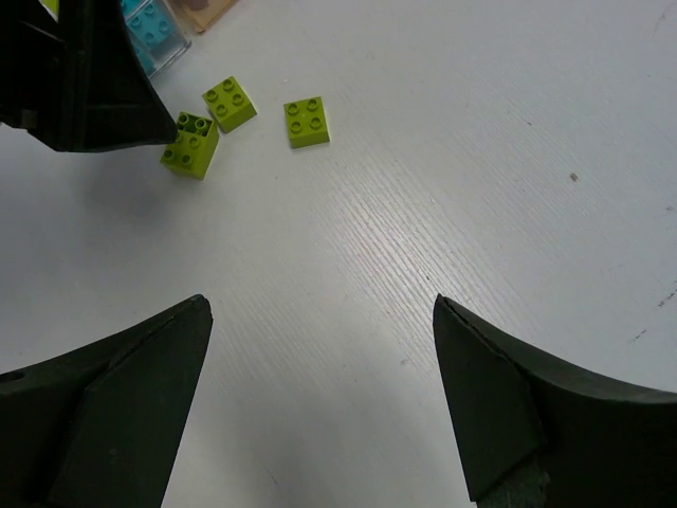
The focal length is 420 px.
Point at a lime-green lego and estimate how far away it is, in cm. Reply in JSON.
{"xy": [231, 108], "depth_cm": 34.2}
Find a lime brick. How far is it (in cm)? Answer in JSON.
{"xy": [307, 122], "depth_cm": 33.3}
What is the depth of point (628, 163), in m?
0.32
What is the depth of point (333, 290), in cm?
32.6
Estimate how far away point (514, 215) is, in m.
0.32
